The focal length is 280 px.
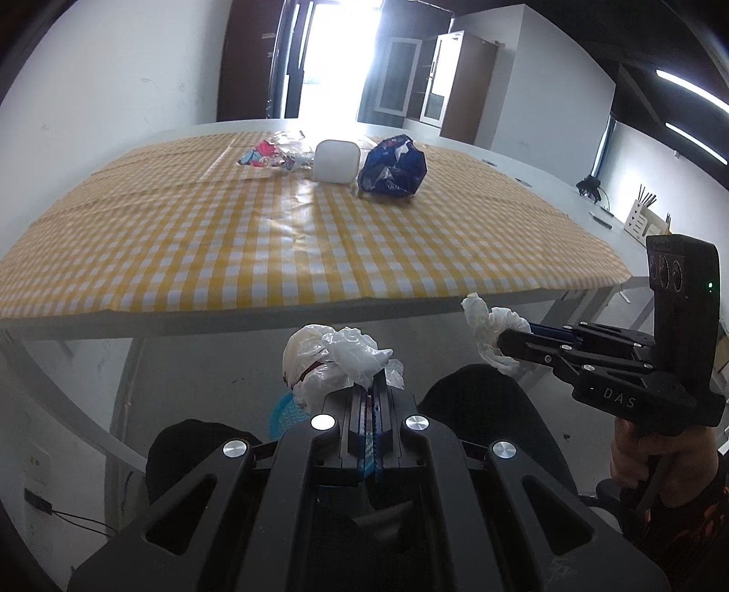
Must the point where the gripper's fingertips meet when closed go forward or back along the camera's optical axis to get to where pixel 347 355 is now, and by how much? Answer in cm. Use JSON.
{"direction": "back", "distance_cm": 2.1}

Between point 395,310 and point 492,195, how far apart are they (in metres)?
0.428

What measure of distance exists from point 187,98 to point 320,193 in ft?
5.613

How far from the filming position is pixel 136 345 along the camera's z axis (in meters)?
0.829

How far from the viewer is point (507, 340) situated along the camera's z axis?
17.2cm

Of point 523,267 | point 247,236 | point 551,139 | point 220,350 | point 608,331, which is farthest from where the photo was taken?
point 551,139

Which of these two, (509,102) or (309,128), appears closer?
(309,128)

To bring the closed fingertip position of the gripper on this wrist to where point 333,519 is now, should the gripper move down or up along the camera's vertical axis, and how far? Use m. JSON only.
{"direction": "down", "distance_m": 0.234}

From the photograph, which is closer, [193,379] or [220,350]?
[193,379]

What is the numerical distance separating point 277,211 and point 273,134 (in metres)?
0.566

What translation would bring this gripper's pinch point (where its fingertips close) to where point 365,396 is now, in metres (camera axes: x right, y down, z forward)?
(-0.001, 0.001, -0.030)

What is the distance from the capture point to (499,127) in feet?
6.706

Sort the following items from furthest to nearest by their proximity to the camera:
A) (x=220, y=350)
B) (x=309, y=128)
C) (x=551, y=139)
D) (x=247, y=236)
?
(x=551, y=139), (x=220, y=350), (x=309, y=128), (x=247, y=236)

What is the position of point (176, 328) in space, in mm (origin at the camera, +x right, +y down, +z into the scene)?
(-139, 19, 169)

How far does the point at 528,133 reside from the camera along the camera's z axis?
206.8 centimetres

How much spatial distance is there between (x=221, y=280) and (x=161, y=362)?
3.317ft

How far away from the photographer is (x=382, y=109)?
2.898m

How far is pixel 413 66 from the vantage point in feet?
7.832

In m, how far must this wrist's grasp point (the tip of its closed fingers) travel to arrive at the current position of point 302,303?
0.081

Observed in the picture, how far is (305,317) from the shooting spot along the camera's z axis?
197 mm

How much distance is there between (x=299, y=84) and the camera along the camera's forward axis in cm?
260.8

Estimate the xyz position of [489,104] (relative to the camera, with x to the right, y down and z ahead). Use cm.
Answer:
(118.7, -193.7, 204.8)

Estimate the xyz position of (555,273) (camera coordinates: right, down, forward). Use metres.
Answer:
(0.232, -0.035, 0.291)

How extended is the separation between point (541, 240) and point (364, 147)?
1.597ft

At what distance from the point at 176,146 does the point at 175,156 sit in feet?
0.475

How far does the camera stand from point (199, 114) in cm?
139.9

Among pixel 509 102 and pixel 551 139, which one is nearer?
pixel 509 102
